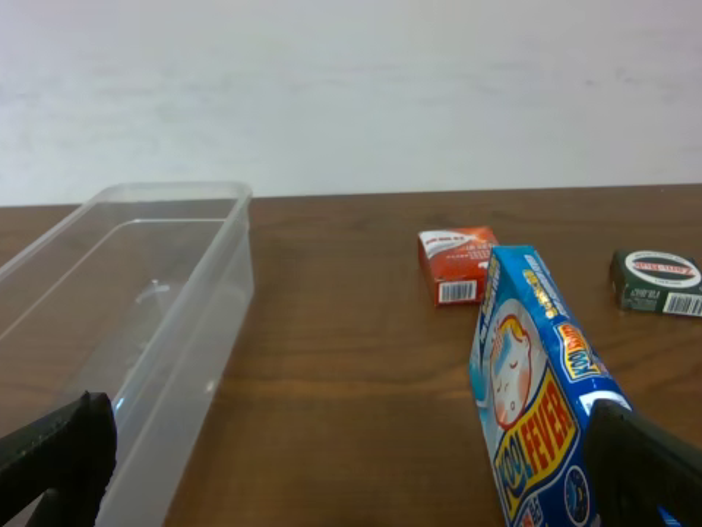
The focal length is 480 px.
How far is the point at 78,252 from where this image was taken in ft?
1.199

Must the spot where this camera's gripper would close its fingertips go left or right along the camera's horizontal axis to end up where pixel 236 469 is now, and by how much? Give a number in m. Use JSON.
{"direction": "left", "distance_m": 0.068}

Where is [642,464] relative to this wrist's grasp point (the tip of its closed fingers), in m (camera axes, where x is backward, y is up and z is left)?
(0.018, 0.001, -0.049)

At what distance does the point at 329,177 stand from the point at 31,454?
0.552 metres

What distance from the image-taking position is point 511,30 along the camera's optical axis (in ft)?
1.705

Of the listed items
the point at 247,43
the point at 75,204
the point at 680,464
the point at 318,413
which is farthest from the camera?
the point at 75,204

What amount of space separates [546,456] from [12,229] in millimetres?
631

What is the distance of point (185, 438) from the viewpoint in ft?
0.932

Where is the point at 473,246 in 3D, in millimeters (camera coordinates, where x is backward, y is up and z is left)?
(-421, 15, -108)

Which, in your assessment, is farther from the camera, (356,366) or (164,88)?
(164,88)

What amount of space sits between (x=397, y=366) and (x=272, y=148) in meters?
0.346

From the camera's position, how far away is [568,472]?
0.610 feet

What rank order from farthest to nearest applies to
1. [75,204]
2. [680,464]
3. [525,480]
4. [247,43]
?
1. [75,204]
2. [247,43]
3. [525,480]
4. [680,464]

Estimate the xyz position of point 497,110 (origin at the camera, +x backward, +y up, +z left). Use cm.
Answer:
(-56.4, 18.2, -17.5)

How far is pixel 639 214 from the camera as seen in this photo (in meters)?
0.541

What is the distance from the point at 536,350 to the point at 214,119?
1.564ft

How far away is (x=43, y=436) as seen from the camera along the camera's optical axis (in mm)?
74

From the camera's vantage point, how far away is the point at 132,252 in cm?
42.0

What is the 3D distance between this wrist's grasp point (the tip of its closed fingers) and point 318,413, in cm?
23.0

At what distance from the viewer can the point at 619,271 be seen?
1.341 feet

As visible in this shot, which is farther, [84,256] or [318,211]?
[318,211]

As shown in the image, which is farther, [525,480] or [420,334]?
[420,334]

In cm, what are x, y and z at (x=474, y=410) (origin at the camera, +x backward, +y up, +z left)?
(-31.2, -9.7, -8.1)

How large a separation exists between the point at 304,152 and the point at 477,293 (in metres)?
0.296

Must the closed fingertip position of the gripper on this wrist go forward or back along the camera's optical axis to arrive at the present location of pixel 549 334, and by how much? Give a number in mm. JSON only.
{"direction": "forward", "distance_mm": 121}

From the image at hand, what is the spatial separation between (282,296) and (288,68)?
0.896ft

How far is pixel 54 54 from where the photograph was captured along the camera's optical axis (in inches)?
20.95
